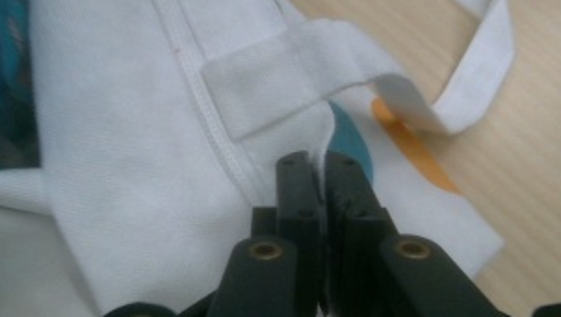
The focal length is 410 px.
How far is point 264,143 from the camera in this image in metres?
0.131

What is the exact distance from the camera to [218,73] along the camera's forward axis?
14.0cm

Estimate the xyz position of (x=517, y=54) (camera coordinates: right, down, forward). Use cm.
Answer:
(13.5, -5.9, 23.0)

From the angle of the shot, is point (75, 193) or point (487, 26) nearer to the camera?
point (75, 193)

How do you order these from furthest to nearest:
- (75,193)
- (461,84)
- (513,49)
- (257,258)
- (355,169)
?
(513,49), (461,84), (75,193), (355,169), (257,258)

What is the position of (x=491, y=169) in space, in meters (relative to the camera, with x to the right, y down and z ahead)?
(0.101, 0.005, 0.193)

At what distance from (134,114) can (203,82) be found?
2.6 cm

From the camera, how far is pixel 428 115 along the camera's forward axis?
0.596 feet

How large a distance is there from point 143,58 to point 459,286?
4.81 inches

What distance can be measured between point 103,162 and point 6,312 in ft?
0.190

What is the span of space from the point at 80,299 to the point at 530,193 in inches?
7.66

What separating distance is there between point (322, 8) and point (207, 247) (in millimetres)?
162

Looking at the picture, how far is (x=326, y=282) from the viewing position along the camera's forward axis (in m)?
0.085

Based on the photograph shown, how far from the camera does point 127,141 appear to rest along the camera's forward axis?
0.129 meters

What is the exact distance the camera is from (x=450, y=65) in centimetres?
22.0

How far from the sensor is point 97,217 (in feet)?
0.387

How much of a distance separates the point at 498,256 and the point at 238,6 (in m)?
0.151

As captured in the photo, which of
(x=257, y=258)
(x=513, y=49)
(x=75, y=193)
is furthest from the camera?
(x=513, y=49)

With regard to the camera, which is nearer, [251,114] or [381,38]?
[251,114]

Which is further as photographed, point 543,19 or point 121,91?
point 543,19

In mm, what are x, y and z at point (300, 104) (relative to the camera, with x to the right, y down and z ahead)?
(6, -17, 130)

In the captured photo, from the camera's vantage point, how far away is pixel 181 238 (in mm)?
120

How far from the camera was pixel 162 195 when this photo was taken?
4.90 inches
